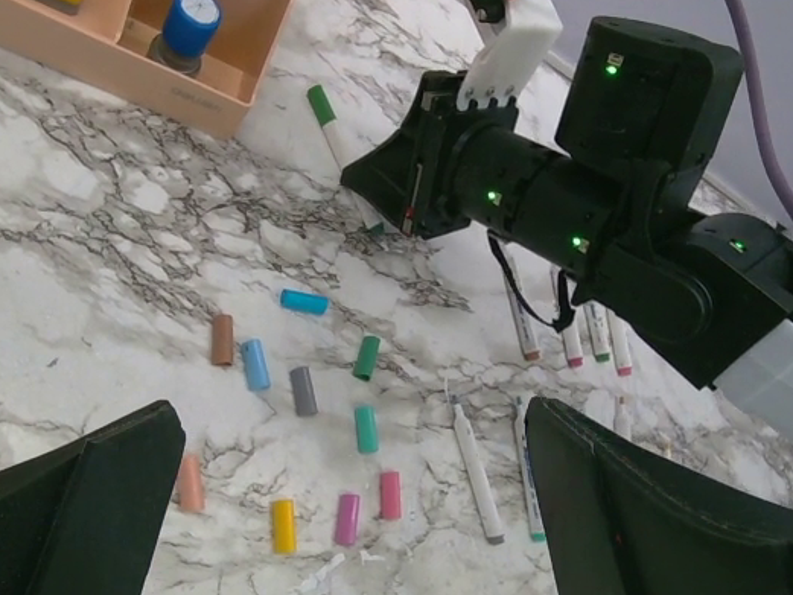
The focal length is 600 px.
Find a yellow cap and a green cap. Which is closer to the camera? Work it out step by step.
Yellow cap: at (282, 509), depth ~ 35.5 cm
Green cap: at (367, 356), depth ~ 41.4 cm
Depths: 35.5 < 41.4
Closer to the camera: yellow cap
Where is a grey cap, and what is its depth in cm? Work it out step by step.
Location: (303, 390)
Opposite edges: (298, 367), (308, 416)
Apparent size = sqrt((308 - 298)**2 + (416 - 367)**2) = 50 px
Actual size ~ 3.2 cm
Depth = focal length * actual size / apparent size = 600 * 3.2 / 50 = 38.4 cm
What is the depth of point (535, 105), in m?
0.615
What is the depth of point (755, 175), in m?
0.813
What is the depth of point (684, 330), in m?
0.269
